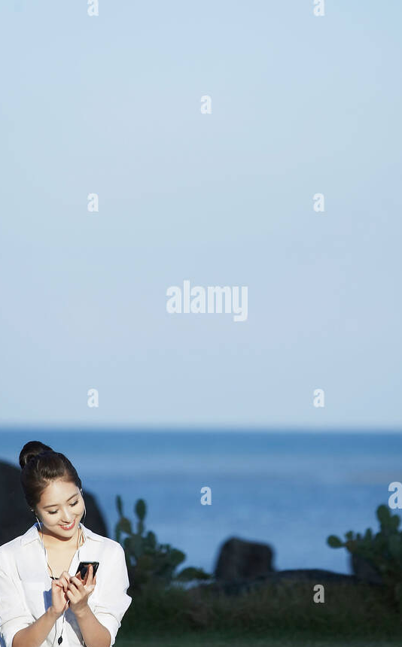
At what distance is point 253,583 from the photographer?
10524 mm

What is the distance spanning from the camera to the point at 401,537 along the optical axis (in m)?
9.64

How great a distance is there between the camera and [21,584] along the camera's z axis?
217 inches

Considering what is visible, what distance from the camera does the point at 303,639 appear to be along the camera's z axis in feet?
30.2

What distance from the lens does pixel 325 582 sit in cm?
1015

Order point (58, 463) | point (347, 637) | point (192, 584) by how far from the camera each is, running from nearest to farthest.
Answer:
point (58, 463) < point (347, 637) < point (192, 584)

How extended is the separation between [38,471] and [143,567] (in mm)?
4855

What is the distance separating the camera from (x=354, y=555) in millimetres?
10155

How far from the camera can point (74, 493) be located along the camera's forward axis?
5373 millimetres

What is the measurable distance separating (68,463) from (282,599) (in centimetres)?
489

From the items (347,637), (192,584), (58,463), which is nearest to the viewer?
(58,463)

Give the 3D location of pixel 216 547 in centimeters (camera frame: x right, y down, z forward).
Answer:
(59, 862, 4265)

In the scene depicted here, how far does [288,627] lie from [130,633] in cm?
135

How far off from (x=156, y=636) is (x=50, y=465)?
15.1ft

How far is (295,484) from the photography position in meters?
67.7

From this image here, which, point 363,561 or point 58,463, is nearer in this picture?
point 58,463

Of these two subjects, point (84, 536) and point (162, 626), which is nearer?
point (84, 536)

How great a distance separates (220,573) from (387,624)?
546cm

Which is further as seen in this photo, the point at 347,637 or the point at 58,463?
the point at 347,637

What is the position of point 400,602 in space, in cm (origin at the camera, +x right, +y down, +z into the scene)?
(170, 239, 947)

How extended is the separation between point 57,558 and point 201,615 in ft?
14.1

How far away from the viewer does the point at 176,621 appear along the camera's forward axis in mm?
9604

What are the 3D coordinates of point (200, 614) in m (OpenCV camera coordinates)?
(0.00, 2.53, 9.62)
